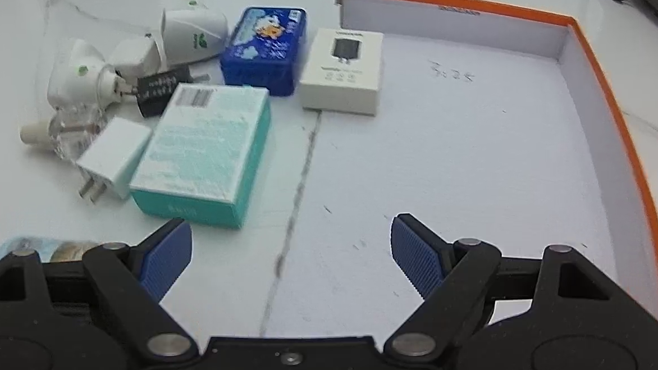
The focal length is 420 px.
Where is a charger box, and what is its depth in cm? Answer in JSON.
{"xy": [196, 171], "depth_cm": 25.4}
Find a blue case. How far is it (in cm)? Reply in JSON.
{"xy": [261, 55], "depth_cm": 33.3}
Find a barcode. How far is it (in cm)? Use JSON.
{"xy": [190, 97], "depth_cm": 30.3}
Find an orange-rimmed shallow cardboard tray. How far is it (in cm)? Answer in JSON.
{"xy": [499, 136], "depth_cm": 29.1}
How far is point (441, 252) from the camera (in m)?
0.095
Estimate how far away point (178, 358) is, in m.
0.053
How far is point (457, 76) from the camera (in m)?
0.340
